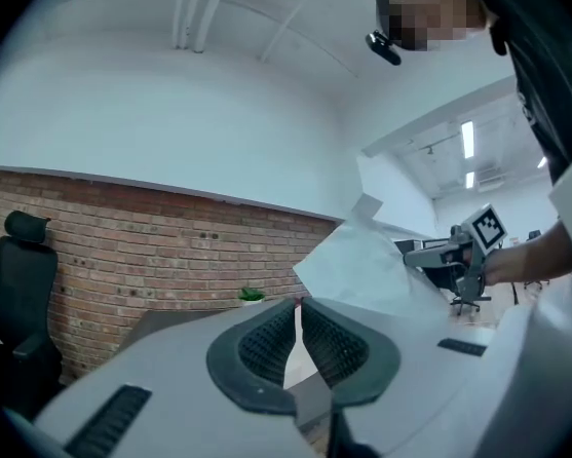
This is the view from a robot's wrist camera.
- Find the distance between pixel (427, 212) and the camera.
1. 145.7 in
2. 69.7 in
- 1.
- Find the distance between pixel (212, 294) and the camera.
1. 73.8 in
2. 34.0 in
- 2.
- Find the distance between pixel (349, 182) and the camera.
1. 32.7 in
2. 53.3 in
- 2.
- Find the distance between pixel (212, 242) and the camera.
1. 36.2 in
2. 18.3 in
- 1.
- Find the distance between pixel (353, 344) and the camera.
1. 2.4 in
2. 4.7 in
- 1.
